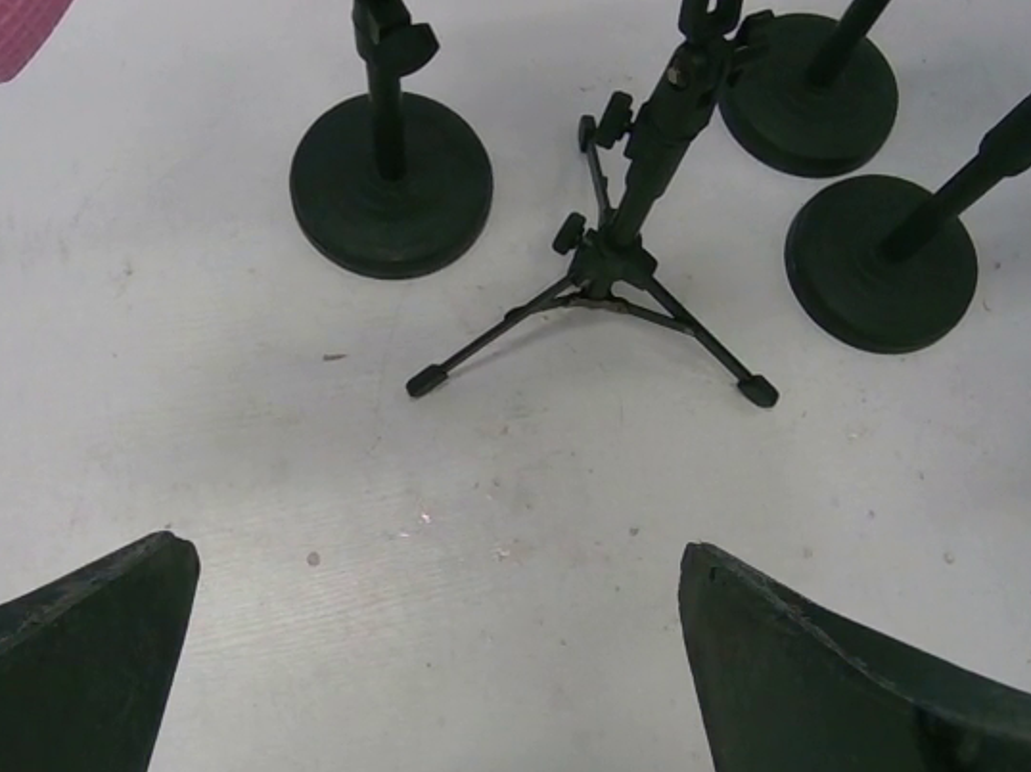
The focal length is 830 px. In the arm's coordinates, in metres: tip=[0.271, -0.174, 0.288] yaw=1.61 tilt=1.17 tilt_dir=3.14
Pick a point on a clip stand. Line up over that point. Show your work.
Clip stand: at (389, 167)
Spot straight below the gripper: (408, 650)
Error right in the image ≈ -0.017 m
Error up in the image ≈ 0.253 m
Image right, in the arm's axes = (cos(yaw), sin(yaw)) = (cos(1.61), sin(1.61)) = (-0.039, 0.999)
Image up, in the arm's axes = (-sin(yaw), cos(yaw)) = (-0.999, -0.039)
Move = error right * image right + error up * image up = -0.017 * (-0.039, 0.999) + 0.253 * (-0.999, -0.039) = (-0.252, -0.027) m
Goal = tip + move = (0.271, -0.174) + (-0.252, -0.027) = (0.019, -0.201) m
Distance to move = sqrt((-0.252)^2 + (-0.027)^2) = 0.253 m
Lined up before the move (within 0.02 m)? 0.253 >= 0.02, so no
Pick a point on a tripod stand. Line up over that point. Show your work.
Tripod stand: at (610, 263)
Spot straight below the gripper: (408, 650)
Error right in the image ≈ 0.092 m
Error up in the image ≈ 0.181 m
Image right, in the arm's axes = (cos(yaw), sin(yaw)) = (cos(1.61), sin(1.61)) = (-0.039, 0.999)
Image up, in the arm's axes = (-sin(yaw), cos(yaw)) = (-0.999, -0.039)
Move = error right * image right + error up * image up = 0.092 * (-0.039, 0.999) + 0.181 * (-0.999, -0.039) = (-0.184, 0.085) m
Goal = tip + move = (0.271, -0.174) + (-0.184, 0.085) = (0.087, -0.089) m
Distance to move = sqrt((-0.184)^2 + 0.085^2) = 0.203 m
Lined up before the move (within 0.02 m)? 0.203 >= 0.02, so no
